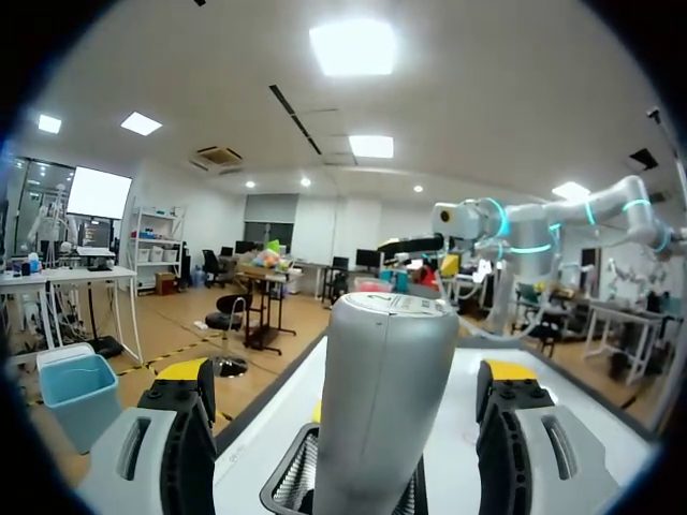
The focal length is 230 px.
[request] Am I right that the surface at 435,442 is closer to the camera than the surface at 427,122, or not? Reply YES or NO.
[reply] YES
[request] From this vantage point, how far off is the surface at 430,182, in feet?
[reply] Roughly 12.6 feet
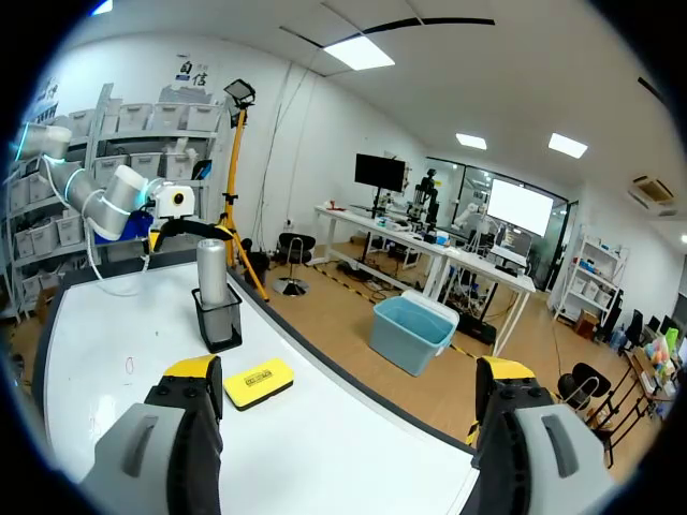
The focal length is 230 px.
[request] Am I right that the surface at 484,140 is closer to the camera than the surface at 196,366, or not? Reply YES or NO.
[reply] NO
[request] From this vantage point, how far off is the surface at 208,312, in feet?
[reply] Roughly 1.0 feet
